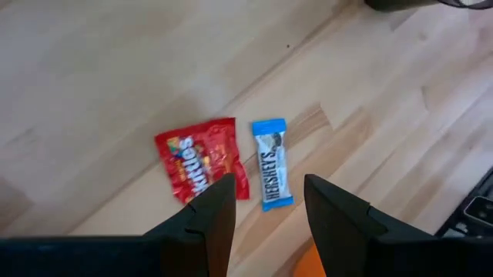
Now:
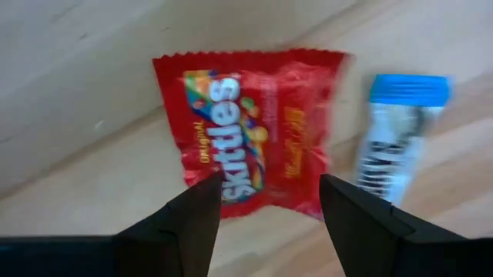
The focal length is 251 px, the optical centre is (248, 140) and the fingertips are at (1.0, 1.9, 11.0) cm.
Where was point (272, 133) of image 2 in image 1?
[212, 158]
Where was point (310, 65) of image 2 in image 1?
[221, 125]
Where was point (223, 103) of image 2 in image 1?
[187, 149]
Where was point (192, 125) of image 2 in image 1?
[175, 163]
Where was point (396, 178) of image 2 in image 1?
[277, 169]
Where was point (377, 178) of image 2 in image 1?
[269, 171]
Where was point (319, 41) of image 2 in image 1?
[224, 115]
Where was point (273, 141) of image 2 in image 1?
[213, 161]
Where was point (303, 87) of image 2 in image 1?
[221, 134]
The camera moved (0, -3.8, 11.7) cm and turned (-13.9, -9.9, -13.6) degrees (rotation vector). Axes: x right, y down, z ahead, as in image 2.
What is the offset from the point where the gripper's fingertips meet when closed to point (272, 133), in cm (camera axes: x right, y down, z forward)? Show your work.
Match in image 1: (212, 158)
Lens distortion: small
Without the rotation = (212, 158) rotated by (13.9, 9.9, 13.6) degrees = (259, 93)
Parallax in y = 93 - 133 = -40 px
Pixels from centre = 93 - 140 = -47 px
Depth = (focal length * move down - pixels from centre * move ahead) / parallax = (251 * (-3.8) - (-47) * 11.7) / (-40) = (-953.8 - (-549.9)) / (-40) = -403.9 / (-40) = 10.1 cm
Right of the camera = (x - centre x) * depth / focal length = (272 - 248) * 10.1 / 251 = 1.0 cm
Down from the camera = (y - centre y) * depth / focal length = (133 - 140) * 10.1 / 251 = -0.3 cm
Offset = (right, down, depth) - fingertips = (1.0, -0.3, 10.1) - (1.0, 1.9, 11.0) = (0.0, -2.2, -0.9) cm
Would closing now pinch that exact spot? no
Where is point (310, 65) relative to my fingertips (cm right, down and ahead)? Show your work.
Match in image 1: (221, 125)
Lens distortion: small
Without the rotation = (221, 125) rotated by (13.9, 9.9, 13.6) degrees = (276, 61)
Parallax in x = 276 - 310 = -34 px
Pixels from centre = 276 - 248 = 28 px
Depth = (focal length * move right - pixels from centre * move ahead) / parallax = (251 * 0 - 28 * 11.7) / (-34) = (0 - 327.6) / (-34) = -327.6 / (-34) = 9.6 cm
Right of the camera = (x - centre x) * depth / focal length = (310 - 248) * 9.6 / 251 = 2.4 cm
Down from the camera = (y - centre y) * depth / focal length = (65 - 140) * 9.6 / 251 = -2.9 cm
Offset = (right, down, depth) - fingertips = (2.4, -2.9, 9.6) - (1.0, 1.9, 11.0) = (1.4, -4.8, -1.4) cm
Would closing now pinch that exact spot? no
